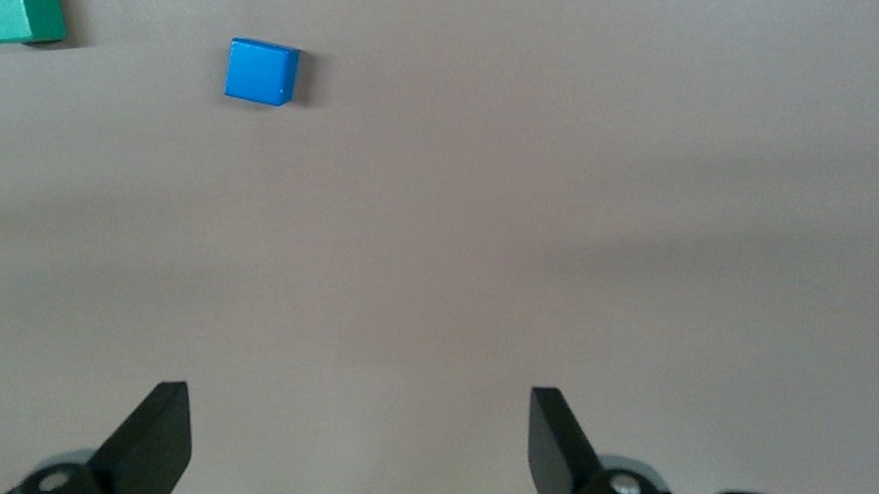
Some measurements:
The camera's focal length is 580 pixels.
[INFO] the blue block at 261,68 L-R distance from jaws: 10.7 cm left
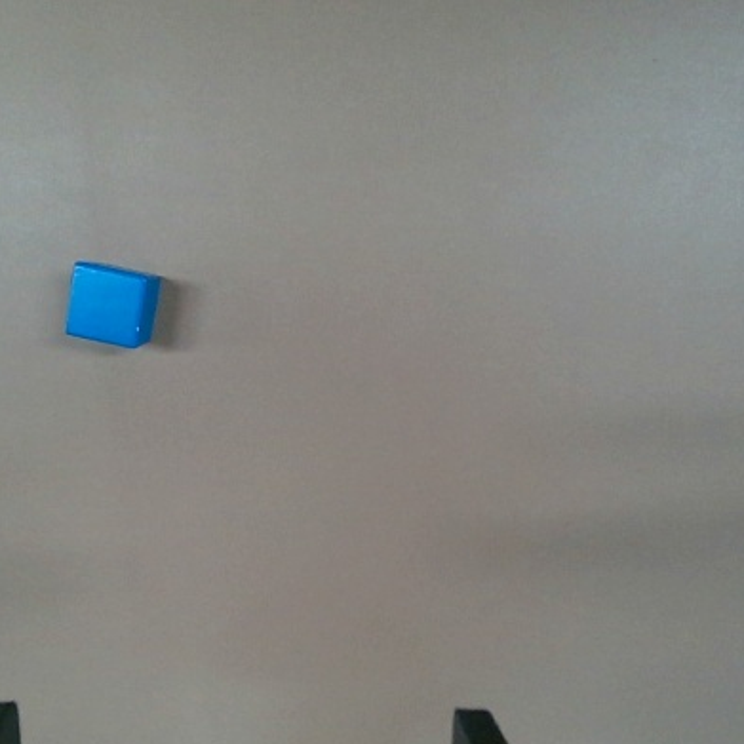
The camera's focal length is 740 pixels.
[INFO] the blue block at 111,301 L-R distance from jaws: 10.7 cm left
